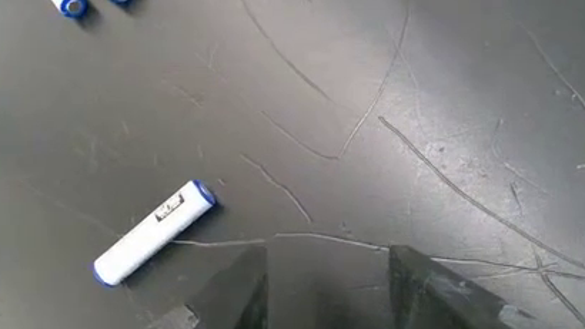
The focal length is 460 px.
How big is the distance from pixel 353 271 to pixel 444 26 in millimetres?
79

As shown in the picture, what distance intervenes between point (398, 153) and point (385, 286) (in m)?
0.04

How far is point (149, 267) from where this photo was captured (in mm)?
147

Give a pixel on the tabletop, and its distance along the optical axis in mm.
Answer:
[460, 98], 136 mm

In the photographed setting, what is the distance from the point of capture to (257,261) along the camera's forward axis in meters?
0.09

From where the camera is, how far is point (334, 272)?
132 millimetres

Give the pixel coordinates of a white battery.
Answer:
[156,231]

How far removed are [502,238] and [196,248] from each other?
0.09m

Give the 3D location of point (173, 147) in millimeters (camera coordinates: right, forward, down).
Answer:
(-41, 157, -6)

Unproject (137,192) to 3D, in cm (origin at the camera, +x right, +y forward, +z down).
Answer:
(-5.3, 15.6, 1.0)

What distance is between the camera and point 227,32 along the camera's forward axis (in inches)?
6.45

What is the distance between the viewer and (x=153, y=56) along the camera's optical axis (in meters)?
0.17

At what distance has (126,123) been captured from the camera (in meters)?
0.16

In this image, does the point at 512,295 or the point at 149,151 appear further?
the point at 149,151

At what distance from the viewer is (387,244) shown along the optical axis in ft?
0.43

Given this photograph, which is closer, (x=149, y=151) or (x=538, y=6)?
(x=538, y=6)

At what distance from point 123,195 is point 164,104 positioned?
0.04 m

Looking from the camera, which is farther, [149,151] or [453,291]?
[149,151]

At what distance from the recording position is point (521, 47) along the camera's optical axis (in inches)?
5.35
